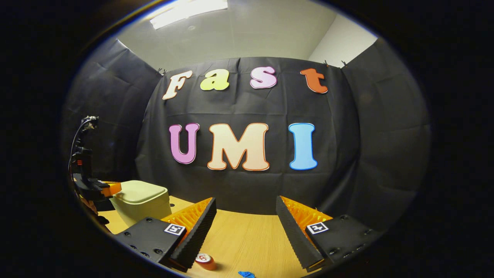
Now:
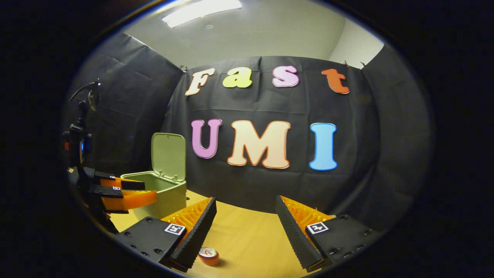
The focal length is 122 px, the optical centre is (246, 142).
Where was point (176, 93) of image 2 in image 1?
[153, 98]
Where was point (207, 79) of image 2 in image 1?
[184, 82]
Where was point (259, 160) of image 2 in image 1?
[238, 163]
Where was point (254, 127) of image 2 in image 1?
[232, 130]
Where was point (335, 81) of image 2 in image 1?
[314, 80]
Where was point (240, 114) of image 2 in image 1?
[217, 117]
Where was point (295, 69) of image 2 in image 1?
[273, 70]
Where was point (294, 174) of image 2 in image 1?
[274, 175]
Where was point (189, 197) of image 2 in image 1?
[173, 203]
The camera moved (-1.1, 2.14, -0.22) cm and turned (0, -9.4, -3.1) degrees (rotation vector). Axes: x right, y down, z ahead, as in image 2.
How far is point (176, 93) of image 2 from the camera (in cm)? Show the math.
In image 1: (153, 98)
Lens distortion: too large to triangulate
Depth by eye ~ 106.2 cm
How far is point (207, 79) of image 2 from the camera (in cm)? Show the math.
In image 1: (184, 82)
Lens distortion: too large to triangulate
Depth by eye ~ 97.3 cm
